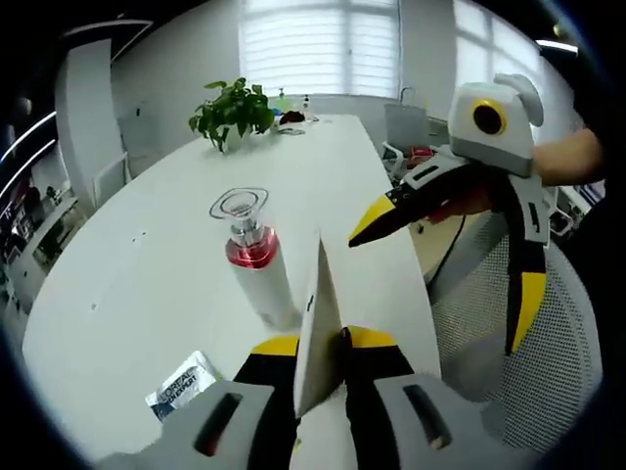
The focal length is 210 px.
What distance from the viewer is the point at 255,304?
189 mm

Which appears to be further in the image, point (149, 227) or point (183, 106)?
point (183, 106)

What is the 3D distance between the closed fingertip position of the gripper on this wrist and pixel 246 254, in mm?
67

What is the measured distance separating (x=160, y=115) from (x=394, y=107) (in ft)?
9.454

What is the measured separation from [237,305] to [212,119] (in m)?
0.793

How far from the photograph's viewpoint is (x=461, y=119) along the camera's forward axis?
0.362ft

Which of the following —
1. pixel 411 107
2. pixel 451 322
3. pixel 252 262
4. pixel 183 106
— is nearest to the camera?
pixel 252 262

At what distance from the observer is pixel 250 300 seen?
0.188 metres

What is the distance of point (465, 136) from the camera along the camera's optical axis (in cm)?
11.9

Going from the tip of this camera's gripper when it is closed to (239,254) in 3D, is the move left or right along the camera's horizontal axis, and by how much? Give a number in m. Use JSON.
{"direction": "left", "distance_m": 0.058}

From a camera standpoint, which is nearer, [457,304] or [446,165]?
[446,165]

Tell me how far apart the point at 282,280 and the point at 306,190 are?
0.337 meters

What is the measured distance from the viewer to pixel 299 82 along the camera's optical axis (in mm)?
1788

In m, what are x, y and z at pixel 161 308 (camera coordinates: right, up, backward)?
(-0.243, -0.116, -0.239)

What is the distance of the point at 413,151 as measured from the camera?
4.644 ft

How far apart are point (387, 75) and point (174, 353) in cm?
254.3

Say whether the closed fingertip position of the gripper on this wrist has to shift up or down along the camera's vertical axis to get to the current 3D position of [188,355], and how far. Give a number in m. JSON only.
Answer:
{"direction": "down", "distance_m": 0.104}

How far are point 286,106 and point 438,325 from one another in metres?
1.651

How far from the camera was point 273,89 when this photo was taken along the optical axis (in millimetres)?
1836

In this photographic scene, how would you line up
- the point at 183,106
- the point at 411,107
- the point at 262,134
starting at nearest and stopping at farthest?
the point at 262,134, the point at 411,107, the point at 183,106

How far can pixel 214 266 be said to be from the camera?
1.015 feet

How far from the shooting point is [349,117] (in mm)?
1417

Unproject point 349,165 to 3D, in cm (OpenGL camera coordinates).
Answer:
(9.8, 21.0, -60.7)

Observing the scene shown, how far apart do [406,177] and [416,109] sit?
1756mm

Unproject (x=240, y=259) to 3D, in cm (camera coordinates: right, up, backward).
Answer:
(-6.0, -2.0, -15.1)

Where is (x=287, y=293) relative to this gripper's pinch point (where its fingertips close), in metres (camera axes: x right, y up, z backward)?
(-0.029, -0.010, -0.080)

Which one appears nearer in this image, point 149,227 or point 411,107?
point 149,227
